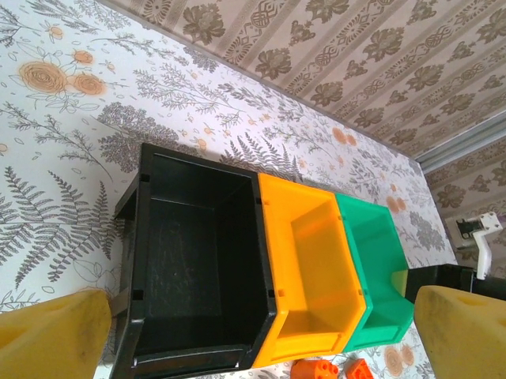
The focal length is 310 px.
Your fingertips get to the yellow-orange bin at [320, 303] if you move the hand 7.4 centimeters right, 20.8 centimeters down and 20.0 centimeters forward.
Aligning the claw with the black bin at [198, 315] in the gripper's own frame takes 5.8 centimeters left and 16.7 centimeters down.
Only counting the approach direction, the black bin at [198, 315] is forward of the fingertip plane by 14.4 centimeters.
